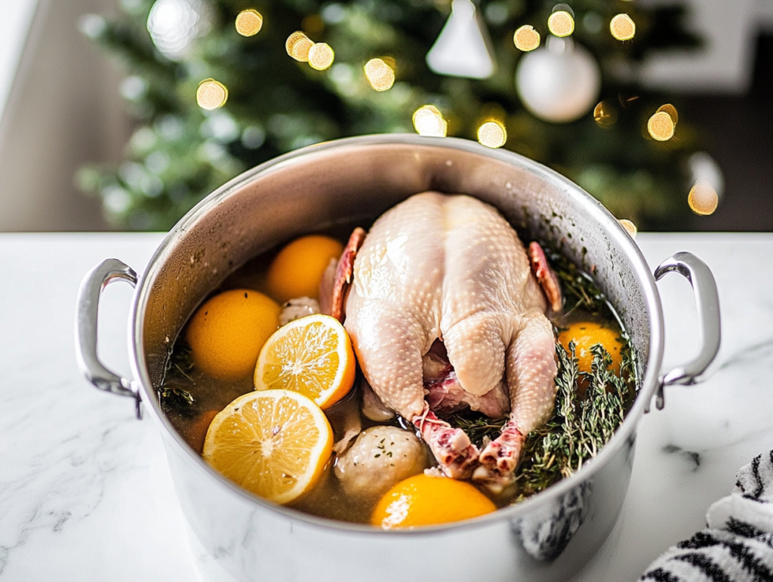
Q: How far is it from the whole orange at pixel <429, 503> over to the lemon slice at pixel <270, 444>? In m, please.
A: 0.103 m
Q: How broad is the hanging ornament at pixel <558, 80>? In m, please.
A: 0.077 m
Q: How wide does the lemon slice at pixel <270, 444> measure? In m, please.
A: 0.074 m
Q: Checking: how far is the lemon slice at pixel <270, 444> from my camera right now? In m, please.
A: 0.695 m
